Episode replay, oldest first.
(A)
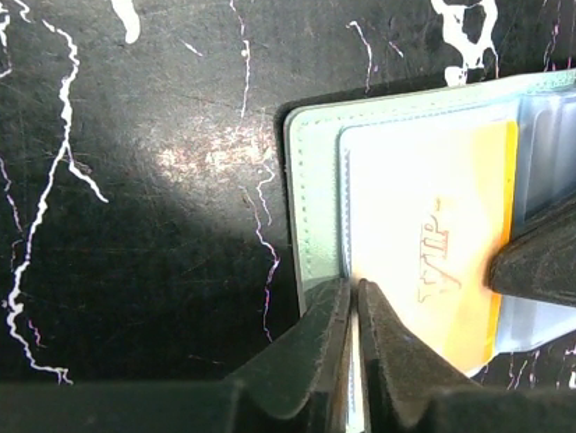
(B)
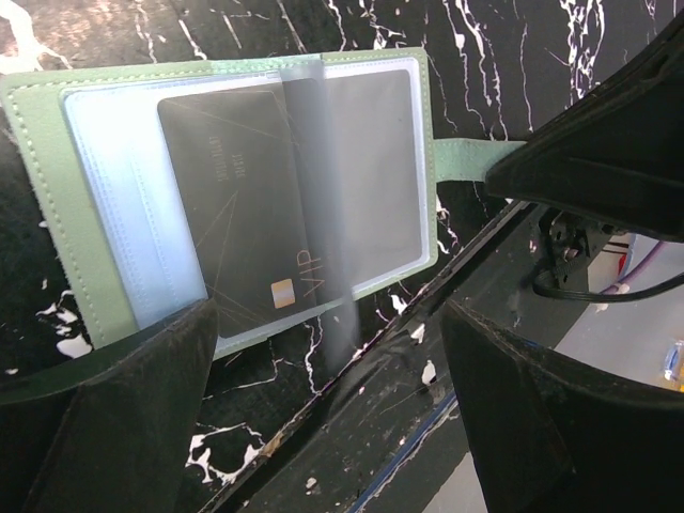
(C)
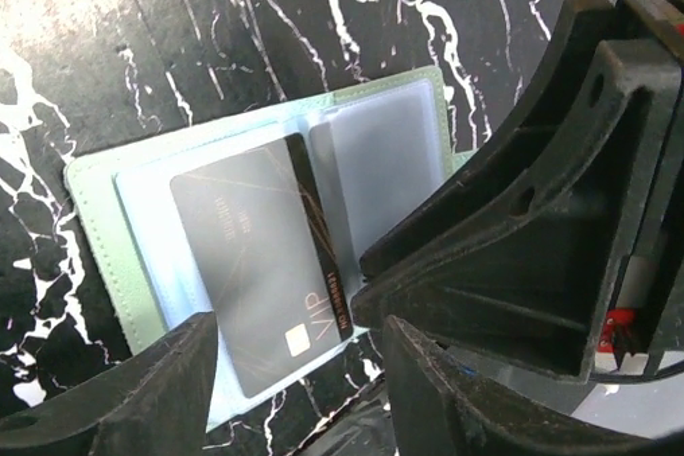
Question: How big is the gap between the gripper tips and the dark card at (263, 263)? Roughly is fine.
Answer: 5 centimetres

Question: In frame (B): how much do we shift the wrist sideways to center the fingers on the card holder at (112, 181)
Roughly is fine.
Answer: 7 centimetres to the left

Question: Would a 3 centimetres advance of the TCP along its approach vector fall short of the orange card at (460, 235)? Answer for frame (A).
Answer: no

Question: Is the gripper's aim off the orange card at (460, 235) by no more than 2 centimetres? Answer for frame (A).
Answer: no

